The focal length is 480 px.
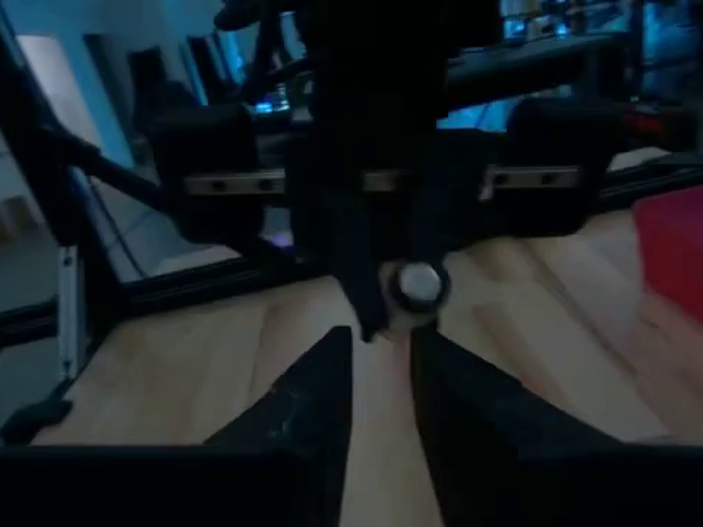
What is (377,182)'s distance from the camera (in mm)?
197

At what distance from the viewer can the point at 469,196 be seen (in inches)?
7.50

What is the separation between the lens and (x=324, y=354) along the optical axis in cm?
8.7

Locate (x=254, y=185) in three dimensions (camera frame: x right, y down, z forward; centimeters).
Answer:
(-4.3, -3.4, 20.6)

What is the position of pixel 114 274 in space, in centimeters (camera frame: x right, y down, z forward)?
(-28.1, 1.3, 55.2)

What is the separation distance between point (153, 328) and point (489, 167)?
1.499 feet

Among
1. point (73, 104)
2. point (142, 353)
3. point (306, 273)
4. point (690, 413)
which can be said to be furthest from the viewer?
point (73, 104)

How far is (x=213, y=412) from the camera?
1.251 ft

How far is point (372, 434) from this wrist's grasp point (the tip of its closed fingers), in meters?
0.24

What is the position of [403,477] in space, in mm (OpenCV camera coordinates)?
(31, 131, 288)

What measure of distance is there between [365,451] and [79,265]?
0.40m

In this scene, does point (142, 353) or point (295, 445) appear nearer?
point (295, 445)

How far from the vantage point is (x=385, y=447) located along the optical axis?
312mm

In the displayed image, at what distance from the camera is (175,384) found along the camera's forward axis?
0.43 metres

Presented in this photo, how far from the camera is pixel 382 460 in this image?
30.4 cm

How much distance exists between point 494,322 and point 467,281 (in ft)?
0.26

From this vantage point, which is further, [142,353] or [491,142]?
[142,353]

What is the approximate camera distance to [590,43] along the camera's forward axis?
83.4 cm

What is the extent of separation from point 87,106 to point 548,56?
15.837 feet

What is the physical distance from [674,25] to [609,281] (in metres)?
4.55

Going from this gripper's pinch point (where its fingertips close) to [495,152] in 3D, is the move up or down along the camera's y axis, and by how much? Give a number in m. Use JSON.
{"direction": "up", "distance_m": 0.066}

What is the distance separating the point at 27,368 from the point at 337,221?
56.7 centimetres

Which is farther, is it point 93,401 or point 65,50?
point 65,50

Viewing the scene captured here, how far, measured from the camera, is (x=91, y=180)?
53.7 cm

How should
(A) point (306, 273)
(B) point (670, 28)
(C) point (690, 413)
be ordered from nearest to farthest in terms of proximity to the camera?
1. (C) point (690, 413)
2. (A) point (306, 273)
3. (B) point (670, 28)

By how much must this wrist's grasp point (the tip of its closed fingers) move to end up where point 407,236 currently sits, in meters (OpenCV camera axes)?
(0.013, -0.029, 0.061)

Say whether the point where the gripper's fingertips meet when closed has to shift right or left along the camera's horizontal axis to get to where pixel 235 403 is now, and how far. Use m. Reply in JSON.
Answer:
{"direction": "left", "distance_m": 0.103}
